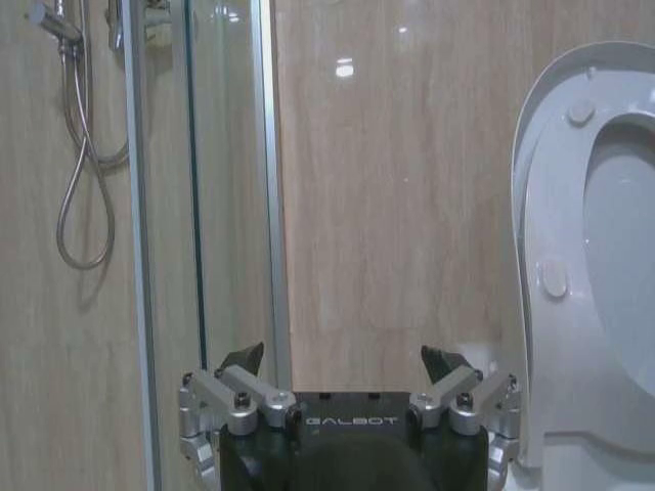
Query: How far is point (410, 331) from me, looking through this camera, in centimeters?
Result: Approximately 78.0 centimeters
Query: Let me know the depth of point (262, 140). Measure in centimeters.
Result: Approximately 78.4 centimeters
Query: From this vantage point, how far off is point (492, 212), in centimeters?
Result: Approximately 77.8 centimeters
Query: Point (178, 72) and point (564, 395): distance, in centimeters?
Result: Approximately 57.4 centimeters
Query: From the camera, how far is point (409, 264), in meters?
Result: Approximately 0.789 meters
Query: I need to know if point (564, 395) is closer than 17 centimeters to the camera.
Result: No
